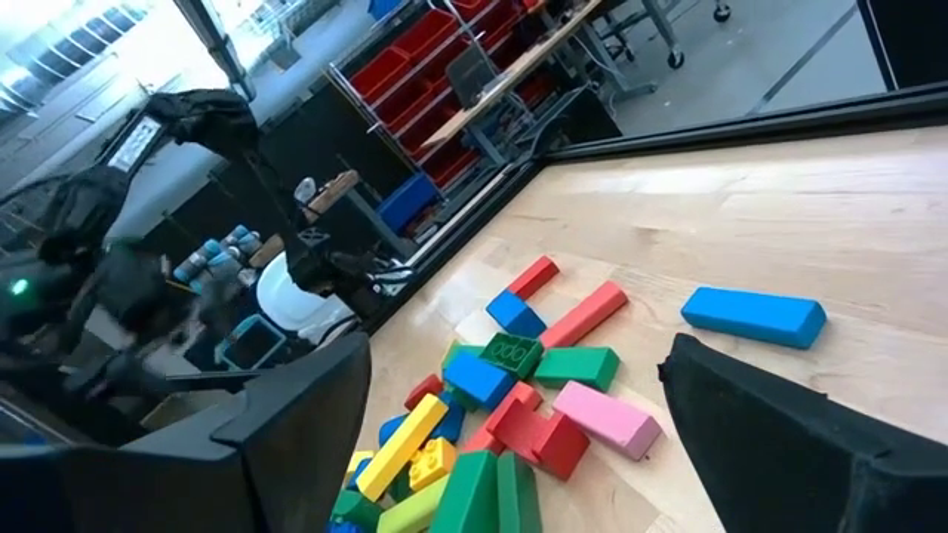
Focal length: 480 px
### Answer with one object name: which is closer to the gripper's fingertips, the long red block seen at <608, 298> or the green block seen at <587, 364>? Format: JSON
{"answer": "green block"}

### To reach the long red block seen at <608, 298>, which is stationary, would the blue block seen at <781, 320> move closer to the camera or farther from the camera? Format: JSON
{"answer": "farther"}

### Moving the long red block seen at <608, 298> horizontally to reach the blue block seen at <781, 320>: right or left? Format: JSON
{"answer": "right"}

